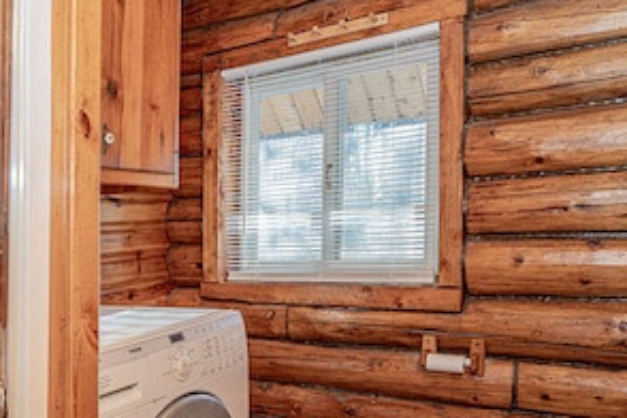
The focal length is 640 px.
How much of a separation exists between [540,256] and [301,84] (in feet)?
3.97

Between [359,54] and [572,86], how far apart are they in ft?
2.69

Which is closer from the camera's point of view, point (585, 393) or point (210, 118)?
point (585, 393)

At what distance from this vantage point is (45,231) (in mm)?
1136

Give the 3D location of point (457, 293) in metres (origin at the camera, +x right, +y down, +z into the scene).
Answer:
(0.51, 0.32, 2.57)

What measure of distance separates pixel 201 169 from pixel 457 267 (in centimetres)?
123

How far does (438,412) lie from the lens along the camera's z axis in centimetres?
259

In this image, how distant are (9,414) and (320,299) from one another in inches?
71.0

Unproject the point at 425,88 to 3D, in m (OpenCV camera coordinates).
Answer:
(0.41, -0.47, 2.71)

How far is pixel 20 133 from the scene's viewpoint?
1.11 metres

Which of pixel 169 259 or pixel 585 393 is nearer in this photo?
pixel 585 393

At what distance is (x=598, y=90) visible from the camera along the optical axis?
7.97 feet

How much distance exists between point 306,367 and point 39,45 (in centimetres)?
199

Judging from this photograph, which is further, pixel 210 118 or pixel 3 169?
pixel 210 118

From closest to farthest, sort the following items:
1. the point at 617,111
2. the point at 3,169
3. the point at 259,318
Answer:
the point at 3,169, the point at 617,111, the point at 259,318

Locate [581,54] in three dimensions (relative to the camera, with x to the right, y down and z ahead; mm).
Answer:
(873, -519, 2456)

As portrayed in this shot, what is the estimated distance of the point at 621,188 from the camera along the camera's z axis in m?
2.39

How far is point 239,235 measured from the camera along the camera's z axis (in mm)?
3019

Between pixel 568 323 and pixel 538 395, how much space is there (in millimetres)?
280

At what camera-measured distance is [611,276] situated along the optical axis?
2391mm

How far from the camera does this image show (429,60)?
2.71 meters

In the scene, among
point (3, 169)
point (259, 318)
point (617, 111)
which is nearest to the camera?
point (3, 169)

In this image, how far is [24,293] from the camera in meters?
1.09
